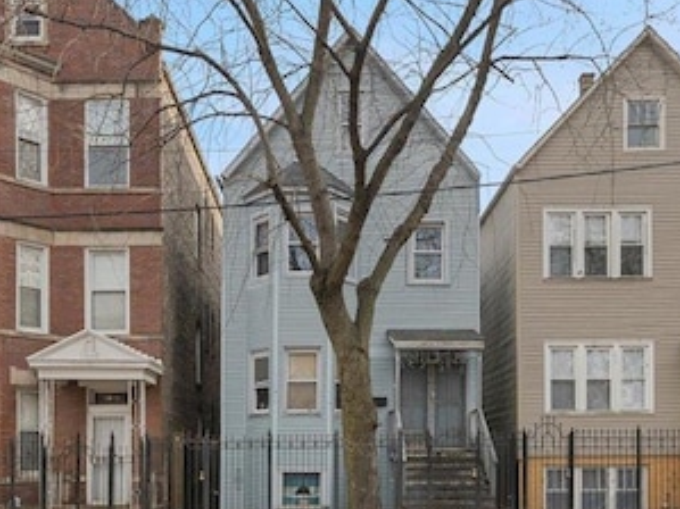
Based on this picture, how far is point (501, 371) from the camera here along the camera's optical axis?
25118 millimetres

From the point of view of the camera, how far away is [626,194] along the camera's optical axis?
23333 mm

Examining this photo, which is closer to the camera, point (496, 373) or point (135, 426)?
point (135, 426)

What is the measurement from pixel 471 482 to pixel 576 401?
3.38 metres

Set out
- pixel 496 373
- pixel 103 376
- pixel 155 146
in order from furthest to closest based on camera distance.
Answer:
1. pixel 496 373
2. pixel 103 376
3. pixel 155 146

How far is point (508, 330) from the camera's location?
80.1ft

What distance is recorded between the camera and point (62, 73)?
22.5m

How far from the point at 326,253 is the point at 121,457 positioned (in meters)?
8.70

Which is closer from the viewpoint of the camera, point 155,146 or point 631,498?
point 155,146

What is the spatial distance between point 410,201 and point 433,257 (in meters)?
1.47

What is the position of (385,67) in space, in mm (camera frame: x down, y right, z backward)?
(-3869, 930, -22428)

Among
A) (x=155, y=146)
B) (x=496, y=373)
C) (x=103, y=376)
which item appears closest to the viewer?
(x=155, y=146)

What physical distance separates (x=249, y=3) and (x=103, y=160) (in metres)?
8.80

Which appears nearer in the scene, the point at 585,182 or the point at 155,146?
the point at 155,146

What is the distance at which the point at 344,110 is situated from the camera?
24.0 metres

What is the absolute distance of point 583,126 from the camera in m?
23.6

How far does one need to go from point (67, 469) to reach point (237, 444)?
3.75m

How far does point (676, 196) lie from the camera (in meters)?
23.4

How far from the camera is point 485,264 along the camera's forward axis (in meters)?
27.9

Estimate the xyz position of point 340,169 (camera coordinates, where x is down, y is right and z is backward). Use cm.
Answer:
(-186, -1, -2354)

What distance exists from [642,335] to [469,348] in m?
3.92

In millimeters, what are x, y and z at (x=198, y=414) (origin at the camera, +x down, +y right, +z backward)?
(4137, -3642, -27016)

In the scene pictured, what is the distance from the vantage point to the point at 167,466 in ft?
72.1
